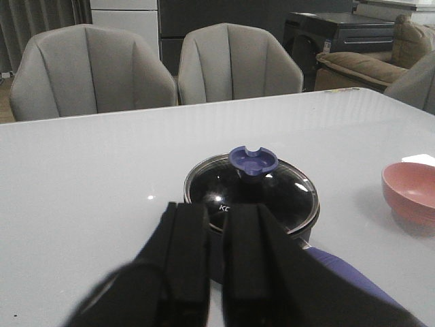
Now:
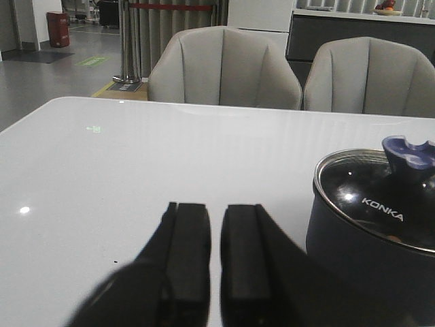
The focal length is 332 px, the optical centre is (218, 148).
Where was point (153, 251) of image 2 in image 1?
on the gripper
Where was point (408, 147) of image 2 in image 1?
[248, 155]
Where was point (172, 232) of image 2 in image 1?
on the gripper
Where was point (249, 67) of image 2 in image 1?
[120, 64]
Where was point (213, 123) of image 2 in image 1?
[92, 136]
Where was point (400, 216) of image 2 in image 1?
hidden
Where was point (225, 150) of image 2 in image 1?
[108, 166]
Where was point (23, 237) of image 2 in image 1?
out of view
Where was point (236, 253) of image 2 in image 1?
on the gripper
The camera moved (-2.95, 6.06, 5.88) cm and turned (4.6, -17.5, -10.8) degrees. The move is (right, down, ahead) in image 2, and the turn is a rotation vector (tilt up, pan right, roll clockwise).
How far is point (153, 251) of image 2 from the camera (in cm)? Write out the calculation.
Match in image 1: it moves with the camera, so can't triangulate
Depth by eye ~ 8.7 cm
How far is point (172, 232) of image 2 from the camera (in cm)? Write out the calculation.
Match in image 1: it moves with the camera, so can't triangulate
Depth by eye ~ 9.5 cm
